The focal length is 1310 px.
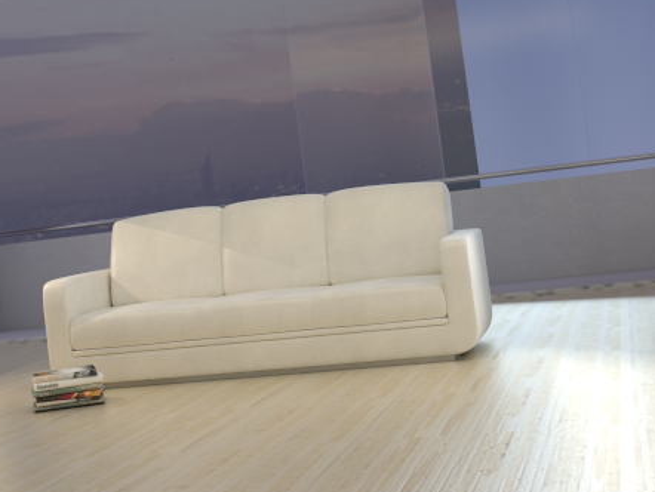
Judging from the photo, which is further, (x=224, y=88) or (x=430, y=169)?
(x=224, y=88)

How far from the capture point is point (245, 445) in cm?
460

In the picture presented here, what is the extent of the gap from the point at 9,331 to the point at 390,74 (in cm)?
410

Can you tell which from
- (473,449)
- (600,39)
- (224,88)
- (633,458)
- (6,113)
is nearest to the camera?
(633,458)

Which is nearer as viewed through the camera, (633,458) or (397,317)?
(633,458)

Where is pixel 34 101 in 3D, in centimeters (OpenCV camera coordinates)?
(-319, -157, 1407)

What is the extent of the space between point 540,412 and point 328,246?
2.46 meters

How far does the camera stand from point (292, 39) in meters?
9.53

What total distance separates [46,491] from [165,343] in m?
2.40

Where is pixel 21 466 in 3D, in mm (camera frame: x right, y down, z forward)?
(-1080, 777, 4641)

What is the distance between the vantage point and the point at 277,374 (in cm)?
643

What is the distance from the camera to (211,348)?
647 centimetres

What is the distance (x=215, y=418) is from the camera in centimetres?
527

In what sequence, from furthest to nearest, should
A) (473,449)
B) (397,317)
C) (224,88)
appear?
(224,88)
(397,317)
(473,449)

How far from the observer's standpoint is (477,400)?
16.5ft

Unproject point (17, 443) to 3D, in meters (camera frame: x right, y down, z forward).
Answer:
(-1.22, 0.78, 5.15)

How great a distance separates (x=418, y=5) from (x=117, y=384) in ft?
13.1

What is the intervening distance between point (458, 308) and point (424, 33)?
3609 millimetres

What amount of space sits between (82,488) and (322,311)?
7.76 feet

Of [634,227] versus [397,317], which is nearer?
[397,317]

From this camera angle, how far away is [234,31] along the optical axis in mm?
15197

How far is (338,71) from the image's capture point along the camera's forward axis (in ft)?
31.1

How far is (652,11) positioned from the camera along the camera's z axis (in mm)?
9003
